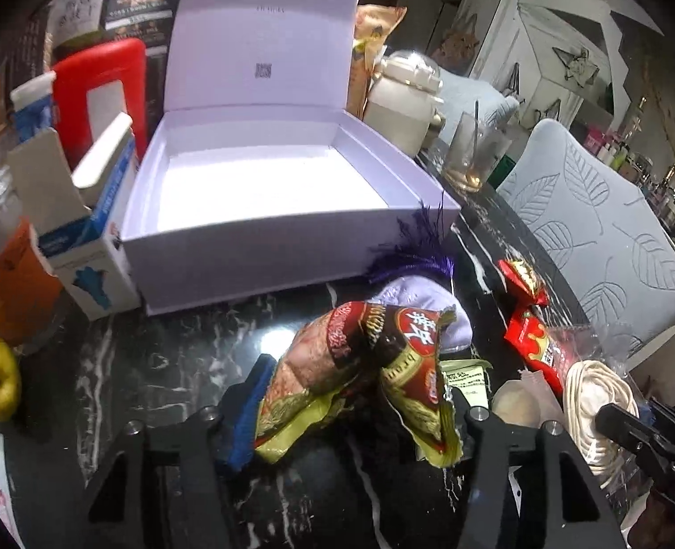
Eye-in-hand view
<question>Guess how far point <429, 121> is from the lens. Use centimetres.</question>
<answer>approx. 32.3 centimetres</answer>
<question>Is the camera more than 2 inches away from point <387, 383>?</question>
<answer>yes</answer>
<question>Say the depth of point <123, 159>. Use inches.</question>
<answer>approx. 4.8 inches</answer>
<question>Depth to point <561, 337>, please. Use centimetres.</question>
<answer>approx. 20.3 centimetres</answer>
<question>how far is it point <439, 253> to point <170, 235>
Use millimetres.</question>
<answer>approx. 180 millimetres</answer>
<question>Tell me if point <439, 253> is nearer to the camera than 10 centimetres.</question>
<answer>no</answer>
